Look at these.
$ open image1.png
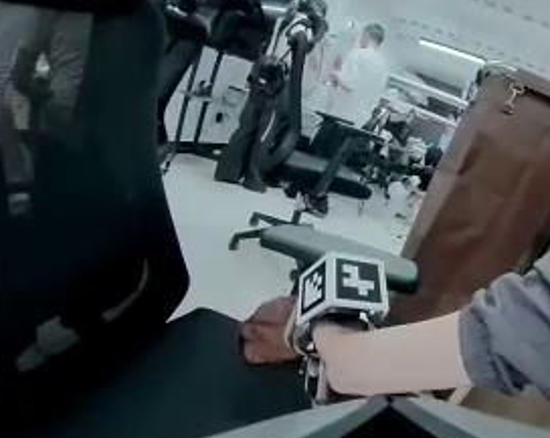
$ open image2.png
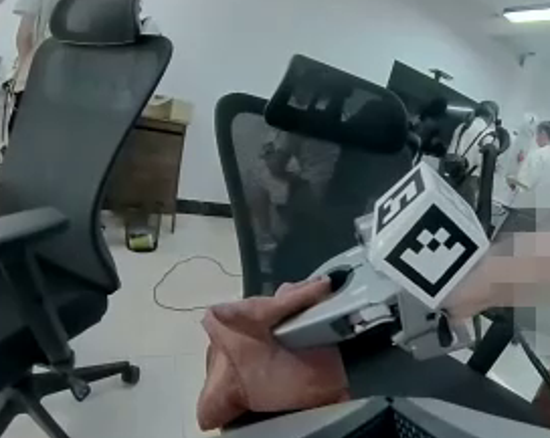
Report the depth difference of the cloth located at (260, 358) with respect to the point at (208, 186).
-241.9 cm
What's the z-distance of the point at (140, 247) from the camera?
192.7 cm
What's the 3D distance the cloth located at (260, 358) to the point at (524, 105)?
468.3 cm
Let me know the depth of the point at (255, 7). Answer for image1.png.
233.2 cm
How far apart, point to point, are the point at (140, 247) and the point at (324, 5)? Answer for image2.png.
231.4 cm
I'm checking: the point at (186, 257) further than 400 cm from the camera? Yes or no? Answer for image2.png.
no
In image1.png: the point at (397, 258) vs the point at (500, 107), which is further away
the point at (500, 107)
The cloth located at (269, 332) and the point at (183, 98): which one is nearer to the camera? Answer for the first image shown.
the cloth located at (269, 332)
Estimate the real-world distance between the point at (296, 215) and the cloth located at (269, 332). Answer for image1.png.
127.3 cm
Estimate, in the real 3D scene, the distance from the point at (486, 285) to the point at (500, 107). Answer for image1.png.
42.9 cm
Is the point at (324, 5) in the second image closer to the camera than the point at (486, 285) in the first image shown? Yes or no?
no
